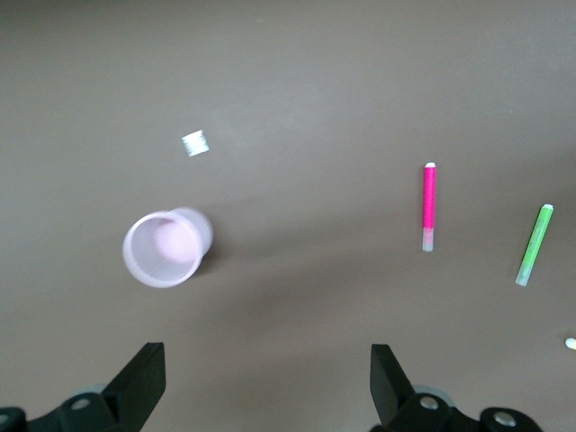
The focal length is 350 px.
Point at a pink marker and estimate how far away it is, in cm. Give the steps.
Pixel: (430, 166)
Edges: (427, 251), (430, 163)
Span in pixels = sqrt((430 - 427)**2 + (251 - 163)**2) = 88 px
Physical span ~ 13.4 cm
Depth = focal length * physical span / span in pixels = 350 * 13.4 / 88 = 53.3 cm
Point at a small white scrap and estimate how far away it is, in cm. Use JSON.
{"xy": [194, 141], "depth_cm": 49.4}
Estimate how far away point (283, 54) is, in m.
0.482
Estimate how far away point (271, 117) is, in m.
0.494
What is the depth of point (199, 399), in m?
0.553
